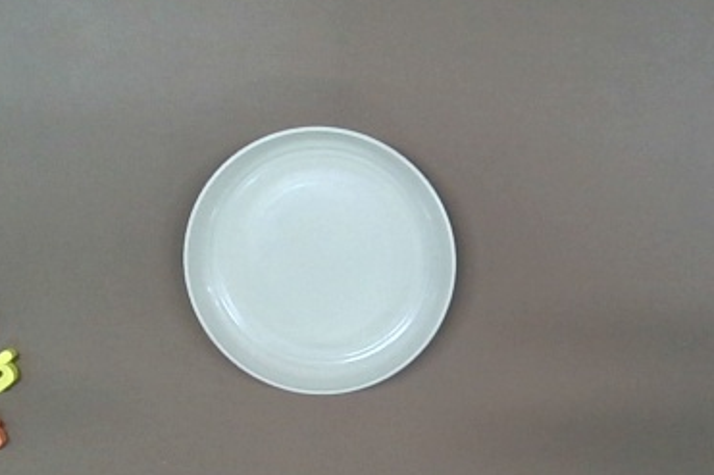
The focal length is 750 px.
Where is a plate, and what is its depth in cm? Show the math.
Pixel: (320, 241)
Endpoints: (183, 260), (455, 260)
Size in the image = 455 − 183 = 272 px
True size ≈ 19.9 cm
Depth = focal length × true size ÷ size in the image = 750 × 19.9 ÷ 272 = 54.9 cm
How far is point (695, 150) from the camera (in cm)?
54.8
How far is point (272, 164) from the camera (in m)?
0.54
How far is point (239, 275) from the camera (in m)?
0.56
